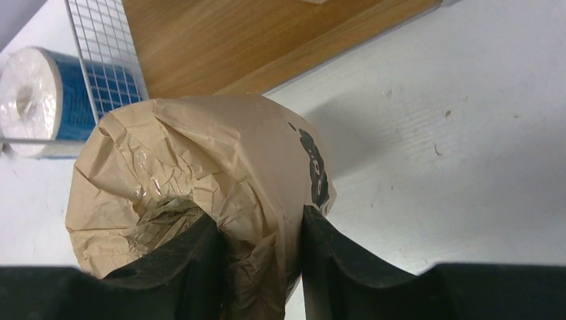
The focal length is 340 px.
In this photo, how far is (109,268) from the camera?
133 millimetres

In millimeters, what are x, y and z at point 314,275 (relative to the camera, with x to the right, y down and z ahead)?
(9, 34, 100)

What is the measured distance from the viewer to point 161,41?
0.360m

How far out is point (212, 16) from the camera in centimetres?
33.1

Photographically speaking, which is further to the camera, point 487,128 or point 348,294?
point 487,128

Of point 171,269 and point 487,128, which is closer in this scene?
point 171,269

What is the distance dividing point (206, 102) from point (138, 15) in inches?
12.54

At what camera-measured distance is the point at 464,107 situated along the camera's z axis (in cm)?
25.1

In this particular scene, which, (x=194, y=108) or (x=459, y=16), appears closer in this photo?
(x=194, y=108)

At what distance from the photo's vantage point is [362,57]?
282 millimetres

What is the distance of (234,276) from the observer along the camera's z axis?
107 mm

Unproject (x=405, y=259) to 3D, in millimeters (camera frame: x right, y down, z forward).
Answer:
(98, 80, 271)

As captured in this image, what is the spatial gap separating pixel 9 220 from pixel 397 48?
637mm

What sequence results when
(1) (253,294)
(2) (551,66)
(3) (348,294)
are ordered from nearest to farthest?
1. (3) (348,294)
2. (1) (253,294)
3. (2) (551,66)

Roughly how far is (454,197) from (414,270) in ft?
0.216

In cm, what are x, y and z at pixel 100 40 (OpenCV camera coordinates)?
(-23.2, -15.1, 42.0)

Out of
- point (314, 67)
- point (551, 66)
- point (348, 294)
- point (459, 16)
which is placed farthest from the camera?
point (314, 67)

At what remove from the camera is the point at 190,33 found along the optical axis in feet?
1.125

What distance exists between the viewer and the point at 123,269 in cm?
7.5

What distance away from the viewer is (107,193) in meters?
0.122

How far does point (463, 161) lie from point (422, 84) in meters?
0.065

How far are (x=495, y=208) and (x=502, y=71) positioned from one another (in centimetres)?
9.6

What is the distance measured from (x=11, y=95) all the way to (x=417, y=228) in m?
0.402
